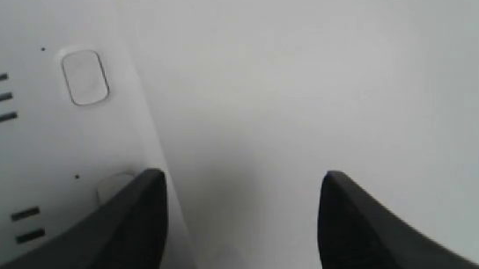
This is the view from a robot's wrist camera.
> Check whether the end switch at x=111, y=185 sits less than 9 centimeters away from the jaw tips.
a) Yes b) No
a) Yes
